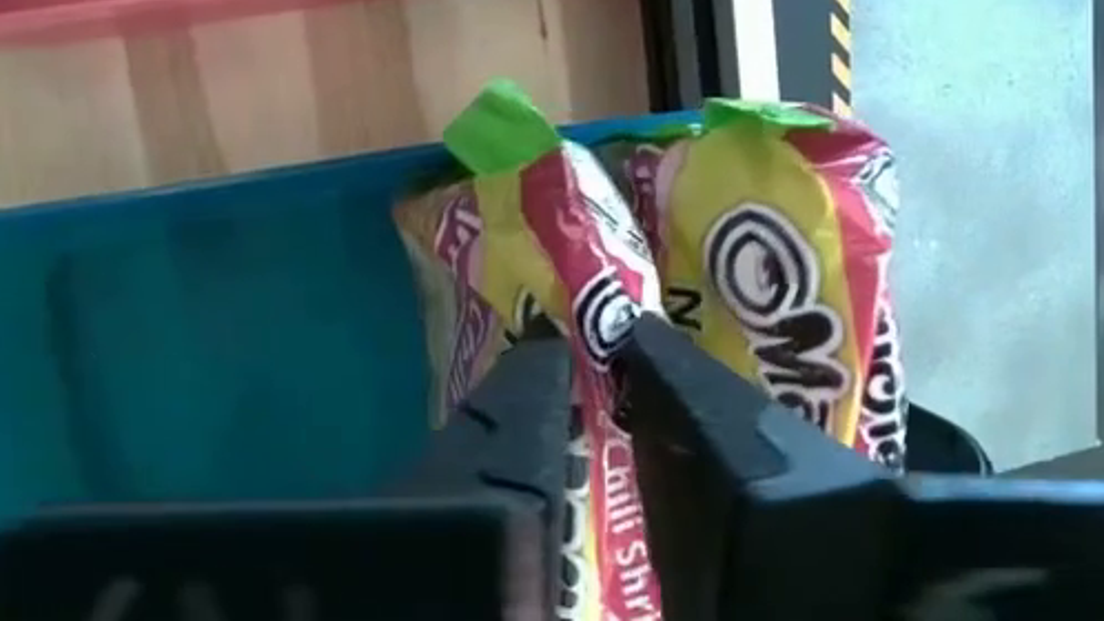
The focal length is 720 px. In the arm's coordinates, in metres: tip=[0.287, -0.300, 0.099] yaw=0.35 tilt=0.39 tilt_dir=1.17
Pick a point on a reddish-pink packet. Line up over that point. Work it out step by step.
Reddish-pink packet: pixel (553, 245)
Spot straight below the gripper: (474, 259)
Gap right in the image ≈ -0.008 m (measured in the arm's xy plane; from this camera angle, the point appears right of the landing spot)
Gap up in the image ≈ 0.014 m
Image right, in the arm's axes = (cos(yaw), sin(yaw)) = (cos(0.35), sin(0.35)) = (0.939, 0.343)
Image up, in the arm's axes = (-sin(yaw), cos(yaw)) = (-0.343, 0.939)
Move = gap right · image right + gap up · image up = -0.008 · (0.939, 0.343) + 0.014 · (-0.343, 0.939) = (-0.012, 0.010) m
Target = tip + move = (0.287, -0.300) + (-0.012, 0.010) = (0.275, -0.290) m
Length of the move = √((-0.012)² + 0.010²) = 0.016 m
Lined up before moving (within 0.02 m)? 0.016 < 0.02, so yes
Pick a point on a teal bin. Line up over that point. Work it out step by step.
Teal bin: pixel (142, 333)
Spot straight below the gripper: (474, 259)
Gap right in the image ≈ -0.088 m
Gap up in the image ≈ -0.017 m
Image right, in the arm's axes = (cos(yaw), sin(yaw)) = (cos(0.35), sin(0.35)) = (0.939, 0.343)
Image up, in the arm's axes = (-sin(yaw), cos(yaw)) = (-0.343, 0.939)
Move = gap right · image right + gap up · image up = -0.088 · (0.939, 0.343) + (-0.017) · (-0.343, 0.939) = (-0.077, -0.046) m
Target = tip + move = (0.287, -0.300) + (-0.077, -0.046) = (0.210, -0.346) m
Length of the move = √((-0.077)² + (-0.046)²) = 0.090 m
Lined up before moving (within 0.02 m)? 0.090 ≥ 0.02, so no
